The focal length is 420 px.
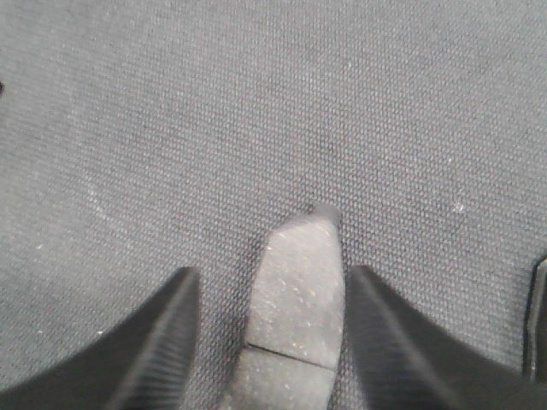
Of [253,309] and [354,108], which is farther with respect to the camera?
[354,108]

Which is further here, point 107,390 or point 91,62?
point 91,62

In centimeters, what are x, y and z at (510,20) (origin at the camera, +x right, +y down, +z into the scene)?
(10.5, -7.6, 18.8)

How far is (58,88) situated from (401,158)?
0.508 feet

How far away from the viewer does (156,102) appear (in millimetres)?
189

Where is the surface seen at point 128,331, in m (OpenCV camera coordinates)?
(-0.029, 0.028, 0.085)

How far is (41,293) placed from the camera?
17.3 cm

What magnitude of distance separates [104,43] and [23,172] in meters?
0.068

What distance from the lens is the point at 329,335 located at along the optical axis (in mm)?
152

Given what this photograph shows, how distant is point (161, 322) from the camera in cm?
9.0

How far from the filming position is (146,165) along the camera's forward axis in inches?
7.17

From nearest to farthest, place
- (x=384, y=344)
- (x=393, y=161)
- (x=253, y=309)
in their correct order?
1. (x=384, y=344)
2. (x=253, y=309)
3. (x=393, y=161)

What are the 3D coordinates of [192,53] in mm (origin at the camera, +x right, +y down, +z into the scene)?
(-36, -63, 193)

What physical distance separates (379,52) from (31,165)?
0.160 metres

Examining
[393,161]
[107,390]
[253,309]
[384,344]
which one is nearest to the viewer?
[107,390]

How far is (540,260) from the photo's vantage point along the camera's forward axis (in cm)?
16.3

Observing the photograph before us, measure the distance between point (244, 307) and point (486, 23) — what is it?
0.162m

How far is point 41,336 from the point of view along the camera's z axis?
0.555ft

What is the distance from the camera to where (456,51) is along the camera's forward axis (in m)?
0.186

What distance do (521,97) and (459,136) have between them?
3.2cm

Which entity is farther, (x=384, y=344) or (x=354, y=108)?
(x=354, y=108)

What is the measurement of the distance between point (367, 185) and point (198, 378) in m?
0.101

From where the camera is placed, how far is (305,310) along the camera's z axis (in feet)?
0.503
